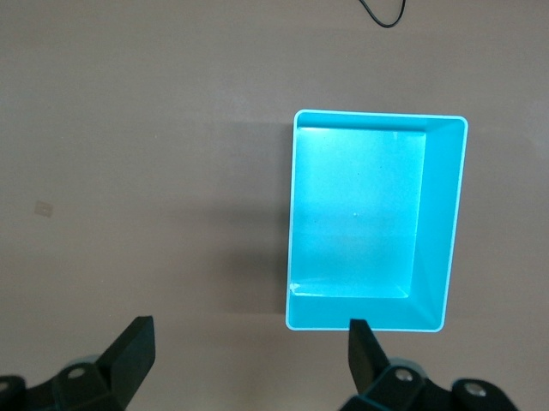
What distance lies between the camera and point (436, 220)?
52.1 centimetres

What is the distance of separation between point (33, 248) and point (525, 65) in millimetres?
883

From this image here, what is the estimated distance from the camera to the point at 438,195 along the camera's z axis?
1.688 ft

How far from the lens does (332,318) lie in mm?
521

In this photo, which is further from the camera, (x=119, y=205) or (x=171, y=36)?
(x=119, y=205)

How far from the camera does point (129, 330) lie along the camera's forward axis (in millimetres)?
135

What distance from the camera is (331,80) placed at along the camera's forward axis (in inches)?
21.14

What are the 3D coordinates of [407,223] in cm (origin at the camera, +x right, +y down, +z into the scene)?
(22.8, 3.0, 57.6)

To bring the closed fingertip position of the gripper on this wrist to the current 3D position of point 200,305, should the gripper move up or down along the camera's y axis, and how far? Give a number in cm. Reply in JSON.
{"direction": "down", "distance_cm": 11.5}

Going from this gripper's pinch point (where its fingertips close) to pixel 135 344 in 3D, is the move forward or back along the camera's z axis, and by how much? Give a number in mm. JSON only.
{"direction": "back", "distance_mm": 35}

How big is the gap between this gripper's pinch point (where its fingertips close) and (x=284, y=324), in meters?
0.46

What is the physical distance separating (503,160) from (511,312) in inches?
11.14

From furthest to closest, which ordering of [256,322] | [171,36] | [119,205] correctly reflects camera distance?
[256,322]
[119,205]
[171,36]

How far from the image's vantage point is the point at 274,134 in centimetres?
54.7

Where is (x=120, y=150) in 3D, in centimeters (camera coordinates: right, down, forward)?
(-25.7, -9.3, 54.4)

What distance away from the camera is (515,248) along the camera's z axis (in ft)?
1.93

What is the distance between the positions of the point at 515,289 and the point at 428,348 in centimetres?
19.1

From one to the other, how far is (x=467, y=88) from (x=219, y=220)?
1.540 feet

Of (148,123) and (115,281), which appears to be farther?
(115,281)

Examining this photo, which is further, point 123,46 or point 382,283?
point 382,283

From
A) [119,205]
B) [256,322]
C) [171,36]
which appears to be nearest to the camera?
[171,36]

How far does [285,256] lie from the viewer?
579 millimetres

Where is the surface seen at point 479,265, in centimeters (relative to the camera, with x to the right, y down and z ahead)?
(36.5, 10.5, 59.1)

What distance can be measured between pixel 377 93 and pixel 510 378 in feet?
1.94

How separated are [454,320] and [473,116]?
14.37 inches

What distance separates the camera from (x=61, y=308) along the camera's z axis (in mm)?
583

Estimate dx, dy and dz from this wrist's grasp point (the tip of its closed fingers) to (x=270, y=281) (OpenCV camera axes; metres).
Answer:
(0.000, 0.071, 0.421)
